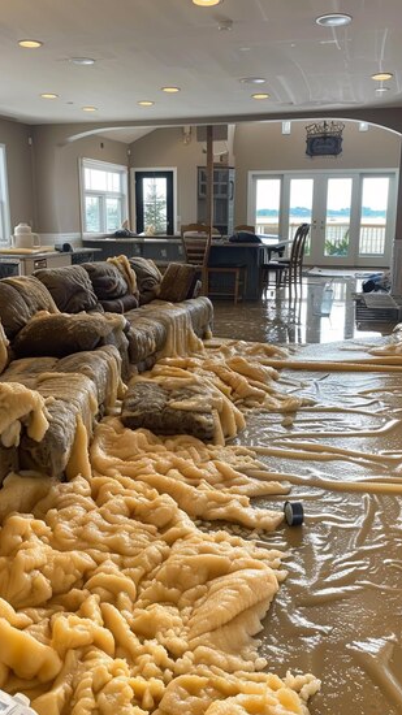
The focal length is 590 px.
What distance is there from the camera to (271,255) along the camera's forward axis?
993cm

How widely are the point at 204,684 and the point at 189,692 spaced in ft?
0.14

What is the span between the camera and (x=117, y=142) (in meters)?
11.1

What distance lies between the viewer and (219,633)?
5.38 feet

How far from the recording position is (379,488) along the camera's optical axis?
8.37 ft

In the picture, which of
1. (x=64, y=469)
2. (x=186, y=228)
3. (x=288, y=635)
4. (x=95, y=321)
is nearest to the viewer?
(x=288, y=635)

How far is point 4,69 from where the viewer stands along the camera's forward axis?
5.34 metres

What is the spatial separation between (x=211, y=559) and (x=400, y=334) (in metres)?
3.95

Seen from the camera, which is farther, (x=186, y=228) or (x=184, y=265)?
(x=186, y=228)

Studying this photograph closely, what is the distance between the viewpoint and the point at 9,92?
6.41 metres

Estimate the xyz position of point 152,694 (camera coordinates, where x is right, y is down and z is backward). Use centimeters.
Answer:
(-12, 81, -144)

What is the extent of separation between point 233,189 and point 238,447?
10172 millimetres

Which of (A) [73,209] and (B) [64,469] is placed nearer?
(B) [64,469]

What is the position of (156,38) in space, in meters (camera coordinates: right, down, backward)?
(-0.33, -2.37, -4.31)

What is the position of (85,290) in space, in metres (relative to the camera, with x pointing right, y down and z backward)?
(-0.83, -0.48, -4.24)

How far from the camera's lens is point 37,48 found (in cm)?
463

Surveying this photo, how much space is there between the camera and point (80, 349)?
3265 mm

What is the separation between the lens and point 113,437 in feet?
9.22

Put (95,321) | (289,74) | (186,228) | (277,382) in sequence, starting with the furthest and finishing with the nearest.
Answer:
(186,228), (289,74), (277,382), (95,321)

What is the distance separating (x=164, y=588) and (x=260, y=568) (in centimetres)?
32

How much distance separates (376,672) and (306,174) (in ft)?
38.6

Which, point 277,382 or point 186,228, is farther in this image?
point 186,228

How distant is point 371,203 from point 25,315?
33.9ft
